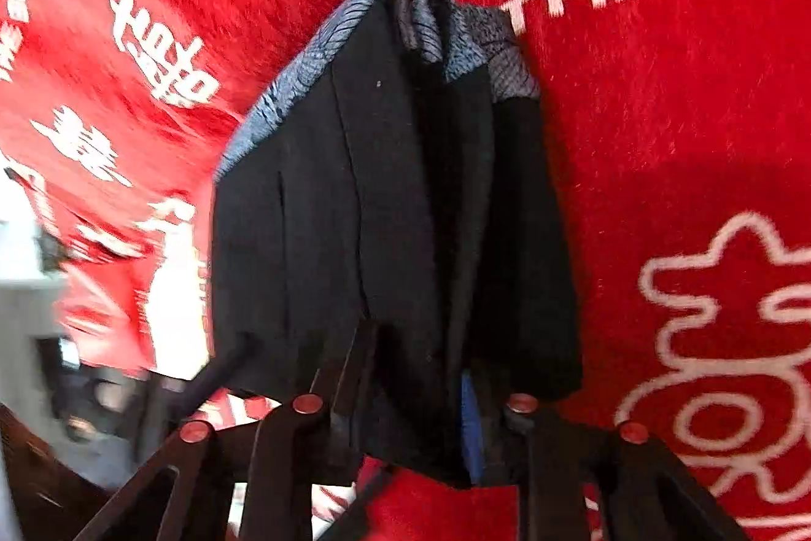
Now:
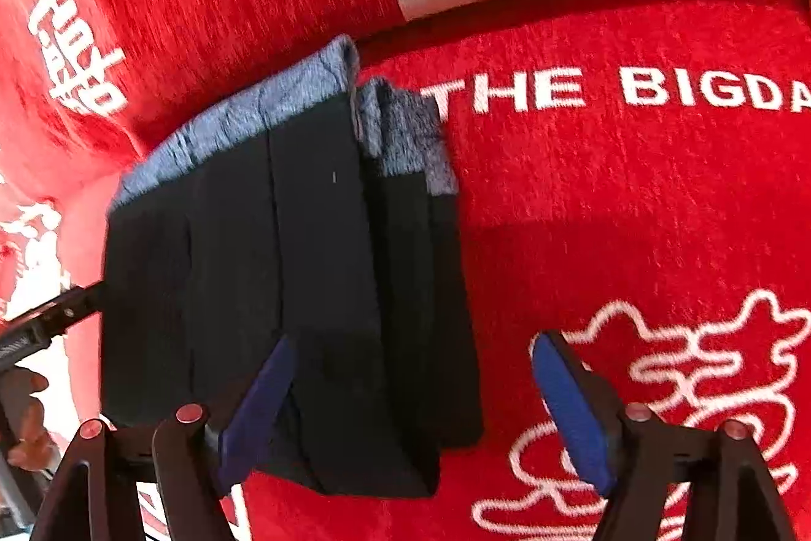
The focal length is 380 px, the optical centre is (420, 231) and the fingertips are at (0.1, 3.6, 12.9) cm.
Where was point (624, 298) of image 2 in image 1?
[752, 209]
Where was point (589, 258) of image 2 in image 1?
[707, 160]
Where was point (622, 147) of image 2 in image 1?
[718, 27]
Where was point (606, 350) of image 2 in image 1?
[732, 280]
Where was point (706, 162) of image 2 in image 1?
out of view
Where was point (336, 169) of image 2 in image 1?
[382, 76]
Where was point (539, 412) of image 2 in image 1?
[656, 357]
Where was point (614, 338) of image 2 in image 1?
[741, 262]
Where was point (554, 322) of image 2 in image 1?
[671, 242]
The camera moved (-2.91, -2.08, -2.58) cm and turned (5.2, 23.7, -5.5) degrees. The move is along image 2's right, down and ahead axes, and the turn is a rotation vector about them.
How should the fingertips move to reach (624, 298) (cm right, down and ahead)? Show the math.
Match in image 1: (752, 209)
Lens distortion: too large to triangulate
Depth by eye ≈ 16.5 cm
Right of the camera ≈ 10.0 cm
Down from the camera ≈ 3.3 cm
From the fingertips = (right, down, depth) − fingertips = (10.0, 3.3, 16.5) − (0.1, 3.6, 12.9) = (9.9, -0.3, 3.6) cm
Would the fingertips close on that exact spot? no
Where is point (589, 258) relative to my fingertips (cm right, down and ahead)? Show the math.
Match in image 1: (707, 160)
Lens distortion: too large to triangulate
Depth by eye ≈ 17.7 cm
Right of the camera ≈ 8.5 cm
Down from the camera ≈ 1.4 cm
From the fingertips = (right, down, depth) − fingertips = (8.5, 1.4, 17.7) − (0.1, 3.6, 12.9) = (8.4, -2.2, 4.8) cm
Would the fingertips close on that exact spot? no
